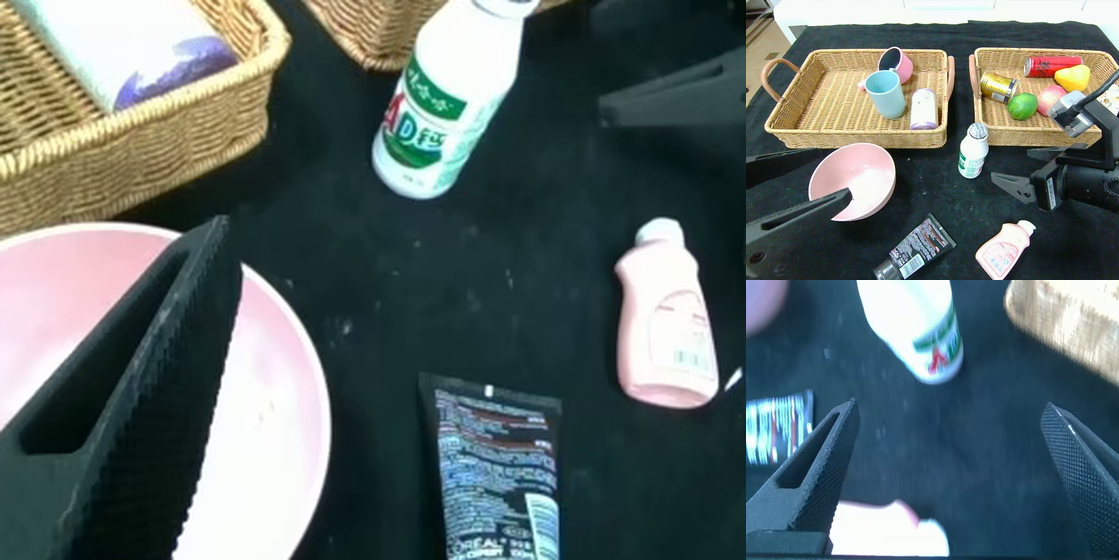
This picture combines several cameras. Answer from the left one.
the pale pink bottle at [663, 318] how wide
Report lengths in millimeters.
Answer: About 49 millimeters.
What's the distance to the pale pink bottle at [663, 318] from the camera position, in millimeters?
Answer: Estimated at 371 millimeters.
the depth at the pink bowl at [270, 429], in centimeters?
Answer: Around 27.2 centimeters.
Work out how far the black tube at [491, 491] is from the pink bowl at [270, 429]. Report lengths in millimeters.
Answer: Somewhere around 96 millimeters.
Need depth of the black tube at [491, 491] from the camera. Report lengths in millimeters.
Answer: That's 291 millimeters.
